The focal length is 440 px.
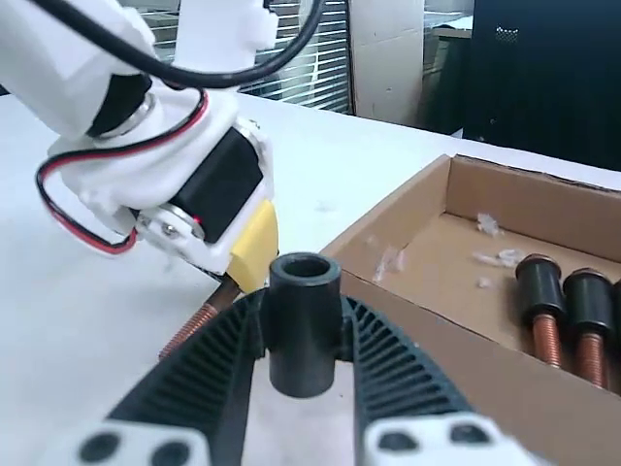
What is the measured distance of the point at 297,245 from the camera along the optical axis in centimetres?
29.5

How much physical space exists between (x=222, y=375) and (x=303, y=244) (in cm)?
20.6

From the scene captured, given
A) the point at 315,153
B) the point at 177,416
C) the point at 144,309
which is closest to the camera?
the point at 177,416

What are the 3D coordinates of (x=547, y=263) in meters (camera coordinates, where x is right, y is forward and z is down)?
(0.124, 0.234, 0.016)

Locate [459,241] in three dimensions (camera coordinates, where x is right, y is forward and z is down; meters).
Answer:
(0.097, 0.295, 0.005)

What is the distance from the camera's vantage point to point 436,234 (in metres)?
0.299

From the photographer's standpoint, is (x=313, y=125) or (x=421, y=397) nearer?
(x=421, y=397)

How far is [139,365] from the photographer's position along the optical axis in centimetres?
20.5

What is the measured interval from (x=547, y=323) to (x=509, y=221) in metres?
0.098

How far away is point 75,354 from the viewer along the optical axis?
0.209 metres

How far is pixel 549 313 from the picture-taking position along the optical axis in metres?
0.214

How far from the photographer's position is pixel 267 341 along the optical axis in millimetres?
123

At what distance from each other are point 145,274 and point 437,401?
0.219 metres

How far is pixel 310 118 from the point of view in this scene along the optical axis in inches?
20.93

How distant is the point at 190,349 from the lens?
9.8cm

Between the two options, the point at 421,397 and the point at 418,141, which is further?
the point at 418,141

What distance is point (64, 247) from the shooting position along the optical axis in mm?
287

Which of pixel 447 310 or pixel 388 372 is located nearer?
pixel 388 372

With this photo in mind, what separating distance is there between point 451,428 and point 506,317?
0.181 metres

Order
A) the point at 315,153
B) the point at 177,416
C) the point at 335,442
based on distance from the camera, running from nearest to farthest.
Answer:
the point at 177,416, the point at 335,442, the point at 315,153

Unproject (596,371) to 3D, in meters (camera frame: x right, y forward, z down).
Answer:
(0.120, 0.187, 0.059)

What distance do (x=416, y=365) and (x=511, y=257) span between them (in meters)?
0.207

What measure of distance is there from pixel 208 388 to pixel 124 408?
0.050 feet
